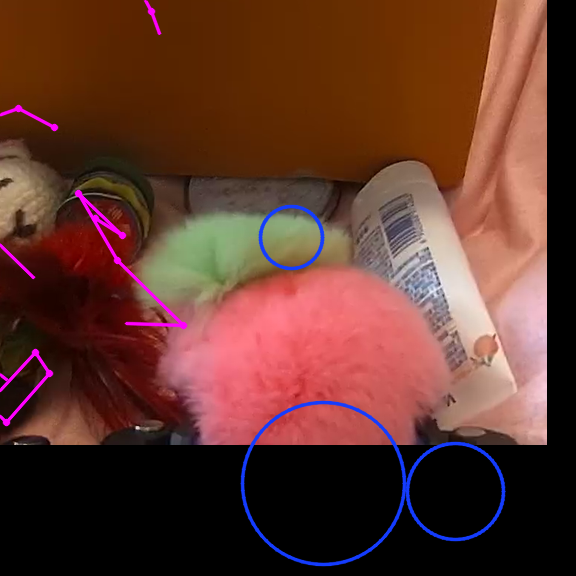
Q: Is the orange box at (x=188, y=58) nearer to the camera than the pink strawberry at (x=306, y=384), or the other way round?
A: Weighing the pink strawberry at (x=306, y=384) against the orange box at (x=188, y=58) for camera distance, the nearer is the pink strawberry.
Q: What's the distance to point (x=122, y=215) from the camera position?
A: Looking through the camera, point (x=122, y=215) is about 0.219 m away.
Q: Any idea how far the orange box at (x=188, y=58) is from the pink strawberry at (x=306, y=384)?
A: The distance separating the orange box at (x=188, y=58) and the pink strawberry at (x=306, y=384) is roughly 0.132 m.
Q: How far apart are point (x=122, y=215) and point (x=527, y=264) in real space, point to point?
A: The 3D distance between point (x=122, y=215) and point (x=527, y=264) comes to 0.156 m.
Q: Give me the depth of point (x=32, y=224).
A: The estimated depth of point (x=32, y=224) from the camera is 0.216 m.
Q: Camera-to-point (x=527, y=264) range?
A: Relative to the camera, point (x=527, y=264) sits at a depth of 0.181 m.
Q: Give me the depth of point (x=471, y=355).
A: Point (x=471, y=355) is at a depth of 0.143 m.
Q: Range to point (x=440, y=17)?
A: Seen from the camera, point (x=440, y=17) lies at a depth of 0.159 m.
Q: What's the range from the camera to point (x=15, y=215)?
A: Point (x=15, y=215) lies at roughly 0.212 m from the camera.
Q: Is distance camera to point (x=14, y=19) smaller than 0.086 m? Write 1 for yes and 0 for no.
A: 0
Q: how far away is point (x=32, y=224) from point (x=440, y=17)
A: The 3D distance between point (x=440, y=17) and point (x=32, y=224) comes to 0.173 m.
